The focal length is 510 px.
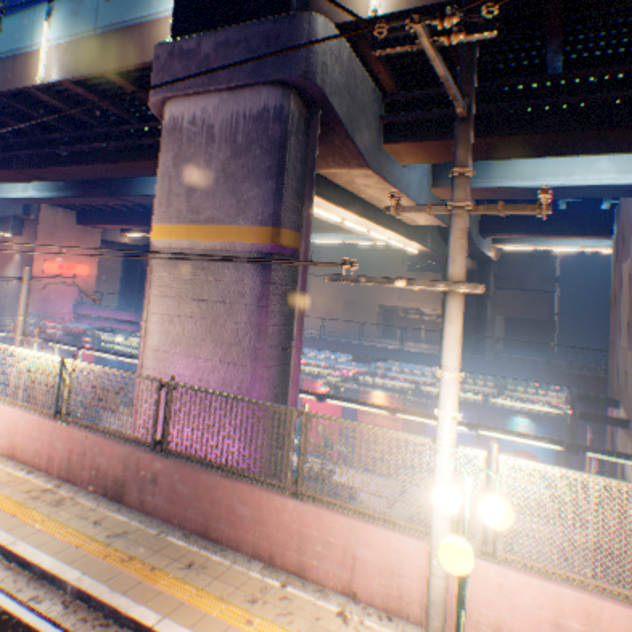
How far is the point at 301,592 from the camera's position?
734 centimetres

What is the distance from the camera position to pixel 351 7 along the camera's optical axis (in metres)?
9.63

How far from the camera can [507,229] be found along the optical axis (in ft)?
90.5

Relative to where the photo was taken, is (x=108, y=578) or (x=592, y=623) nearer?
(x=592, y=623)

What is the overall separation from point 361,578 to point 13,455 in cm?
730

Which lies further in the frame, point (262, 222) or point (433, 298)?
point (433, 298)

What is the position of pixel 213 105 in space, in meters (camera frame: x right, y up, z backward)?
(-2.16, 4.43, -10.10)

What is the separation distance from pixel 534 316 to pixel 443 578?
4458cm

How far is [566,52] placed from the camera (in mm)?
10944

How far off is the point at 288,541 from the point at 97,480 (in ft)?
12.6

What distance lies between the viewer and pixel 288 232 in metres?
9.96

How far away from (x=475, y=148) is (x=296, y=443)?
18.3 meters

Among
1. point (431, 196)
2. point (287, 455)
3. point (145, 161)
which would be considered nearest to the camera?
point (287, 455)

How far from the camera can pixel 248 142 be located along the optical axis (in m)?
9.75

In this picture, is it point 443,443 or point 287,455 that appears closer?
point 443,443

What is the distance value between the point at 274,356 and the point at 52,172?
1497 centimetres

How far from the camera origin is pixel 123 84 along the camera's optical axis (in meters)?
13.2

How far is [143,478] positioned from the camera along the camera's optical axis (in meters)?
8.79

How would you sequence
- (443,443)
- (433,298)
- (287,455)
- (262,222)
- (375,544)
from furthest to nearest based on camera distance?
(433,298) > (262,222) > (287,455) > (375,544) > (443,443)

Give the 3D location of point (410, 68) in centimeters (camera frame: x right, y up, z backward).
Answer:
(223, 594, -1191)

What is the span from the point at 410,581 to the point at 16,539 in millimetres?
5479

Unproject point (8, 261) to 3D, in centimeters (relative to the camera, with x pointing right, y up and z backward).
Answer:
(-2522, 450, -3925)

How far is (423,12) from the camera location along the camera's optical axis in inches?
364
